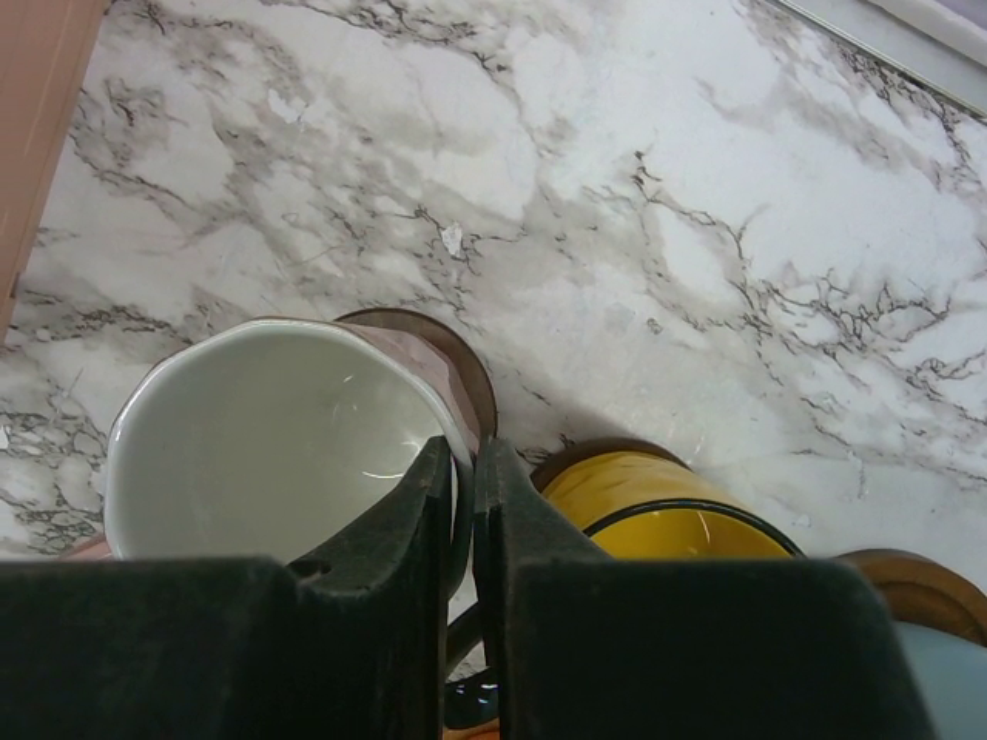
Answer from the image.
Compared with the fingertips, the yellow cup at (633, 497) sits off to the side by 4.5 centimeters right.
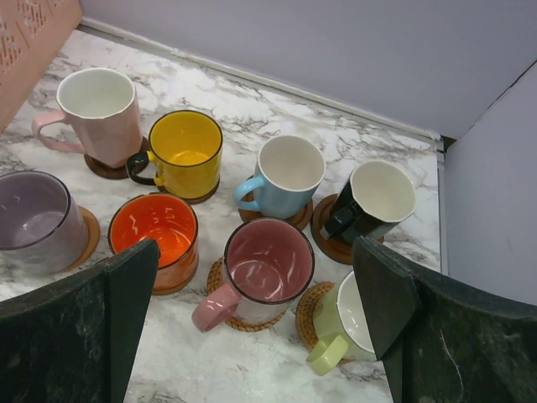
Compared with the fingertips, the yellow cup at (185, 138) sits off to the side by 10.5 centimeters left.
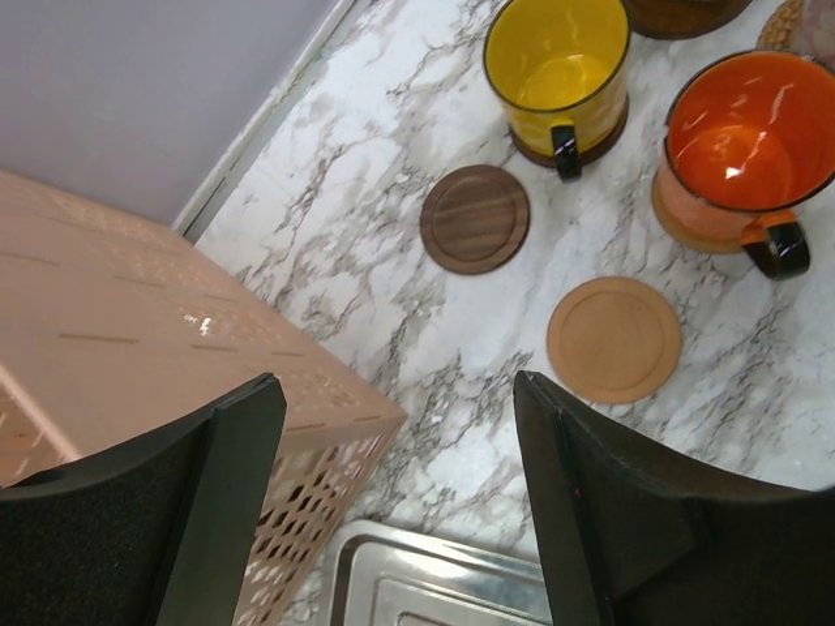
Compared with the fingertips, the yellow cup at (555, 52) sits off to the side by 10.8 centimeters right.
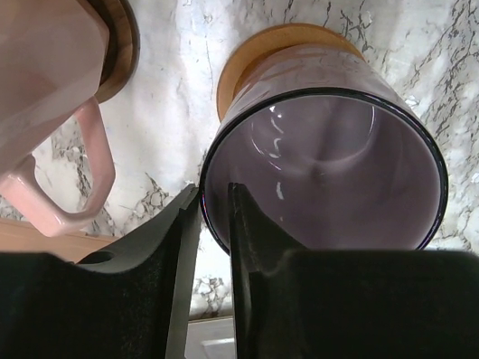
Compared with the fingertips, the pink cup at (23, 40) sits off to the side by 6.5 centimeters left.
